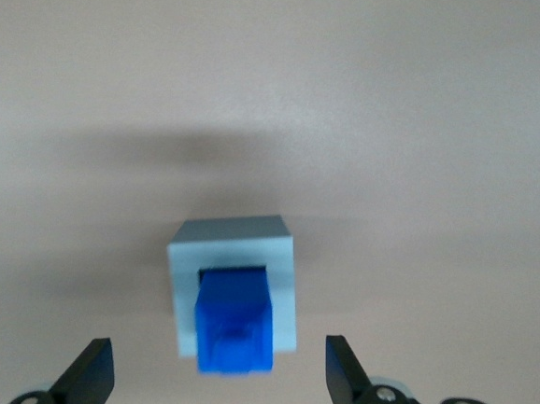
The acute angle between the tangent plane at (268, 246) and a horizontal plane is 2°.
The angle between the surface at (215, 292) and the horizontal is 88°.
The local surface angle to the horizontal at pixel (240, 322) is 30°.
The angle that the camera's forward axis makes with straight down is 10°.
